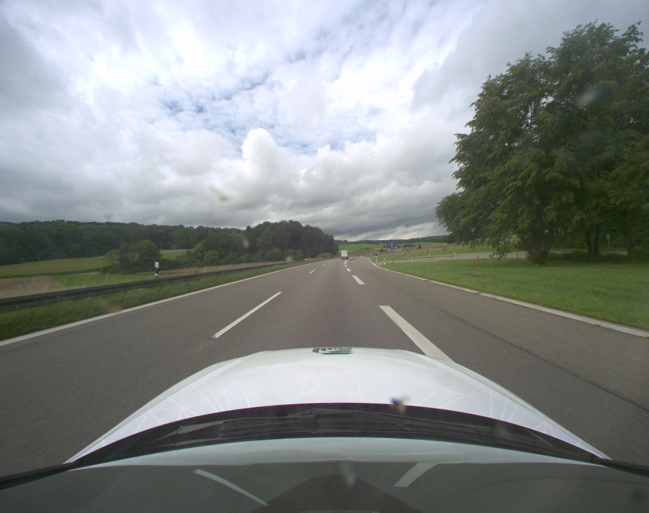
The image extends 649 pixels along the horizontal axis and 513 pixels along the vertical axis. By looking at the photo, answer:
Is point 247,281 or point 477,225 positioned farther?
point 477,225

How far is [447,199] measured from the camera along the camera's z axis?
22304 mm

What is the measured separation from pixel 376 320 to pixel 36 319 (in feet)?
25.0

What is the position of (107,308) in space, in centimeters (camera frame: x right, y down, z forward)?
(-639, 151, 701)

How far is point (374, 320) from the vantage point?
5.66 meters

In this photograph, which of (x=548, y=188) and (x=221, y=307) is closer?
(x=221, y=307)

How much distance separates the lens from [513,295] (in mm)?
8079

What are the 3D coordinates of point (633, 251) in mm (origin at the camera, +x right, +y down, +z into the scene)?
(22985, -234, 18328)

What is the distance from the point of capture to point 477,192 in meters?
20.2

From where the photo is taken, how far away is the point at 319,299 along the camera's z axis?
8.47 metres

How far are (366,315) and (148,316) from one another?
18.1 feet

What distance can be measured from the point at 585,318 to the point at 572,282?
463cm

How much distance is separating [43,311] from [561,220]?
25589mm

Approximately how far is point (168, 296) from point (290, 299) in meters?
4.95

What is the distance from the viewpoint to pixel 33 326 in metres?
5.25

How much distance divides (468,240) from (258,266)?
1970 centimetres

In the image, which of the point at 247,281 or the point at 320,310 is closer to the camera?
the point at 320,310

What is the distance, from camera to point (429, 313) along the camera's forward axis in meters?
6.27

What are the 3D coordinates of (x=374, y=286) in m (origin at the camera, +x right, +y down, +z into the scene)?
(2.21, 1.51, 11.72)

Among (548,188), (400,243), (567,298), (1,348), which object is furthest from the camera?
(400,243)

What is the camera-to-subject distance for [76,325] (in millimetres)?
5581

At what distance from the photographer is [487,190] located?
18397 millimetres

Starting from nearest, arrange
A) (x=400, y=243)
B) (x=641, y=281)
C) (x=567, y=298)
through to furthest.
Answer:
1. (x=567, y=298)
2. (x=641, y=281)
3. (x=400, y=243)
